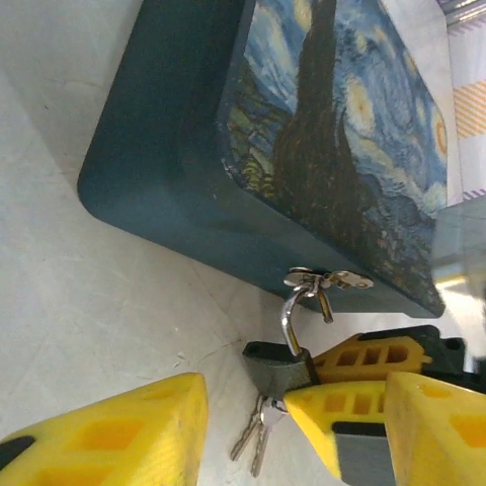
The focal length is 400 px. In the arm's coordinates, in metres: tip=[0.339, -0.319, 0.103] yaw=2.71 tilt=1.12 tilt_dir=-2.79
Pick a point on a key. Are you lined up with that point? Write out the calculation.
Key: pixel (273, 410)
Where the gripper would land if lowered straight down: (104, 377)
Offset right in the image ≈ 0.094 m
Offset up in the image ≈ -0.023 m
Image right, in the arm's axes = (cos(yaw), sin(yaw)) = (cos(2.71), sin(2.71)) = (-0.908, 0.418)
Image up, in the arm's axes = (-sin(yaw), cos(yaw)) = (-0.418, -0.908)
Move = offset right × image right + offset up × image up = 0.094 × (-0.908, 0.418) + (-0.023) × (-0.418, -0.908) = (-0.076, 0.060) m
Goal = tip + move = (0.339, -0.319) + (-0.076, 0.060) = (0.263, -0.259) m
Distance to move = √((-0.076)² + 0.060²) = 0.097 m
Lined up (within 0.02 m)? 0.097 ≥ 0.02, so no
